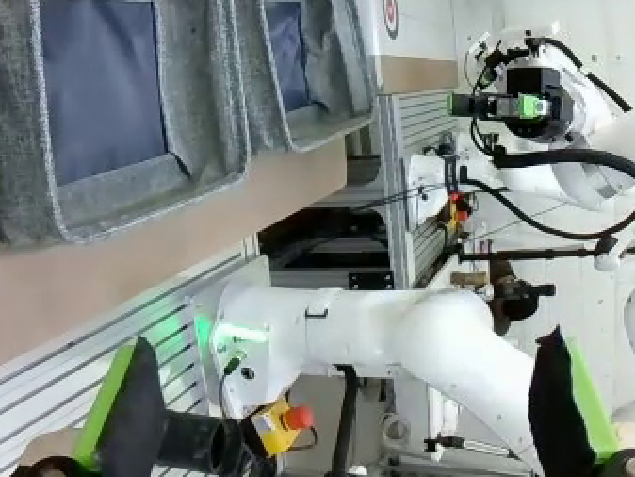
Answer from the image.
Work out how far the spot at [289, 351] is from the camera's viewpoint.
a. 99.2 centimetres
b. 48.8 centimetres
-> a
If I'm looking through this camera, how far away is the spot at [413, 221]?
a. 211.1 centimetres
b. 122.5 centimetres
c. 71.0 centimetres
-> a
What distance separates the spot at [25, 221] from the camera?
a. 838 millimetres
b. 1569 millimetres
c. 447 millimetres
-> c
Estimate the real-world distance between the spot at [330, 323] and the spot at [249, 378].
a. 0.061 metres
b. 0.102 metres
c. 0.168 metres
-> c
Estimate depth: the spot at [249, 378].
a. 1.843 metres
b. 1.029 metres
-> b
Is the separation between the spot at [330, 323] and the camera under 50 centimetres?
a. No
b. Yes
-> a
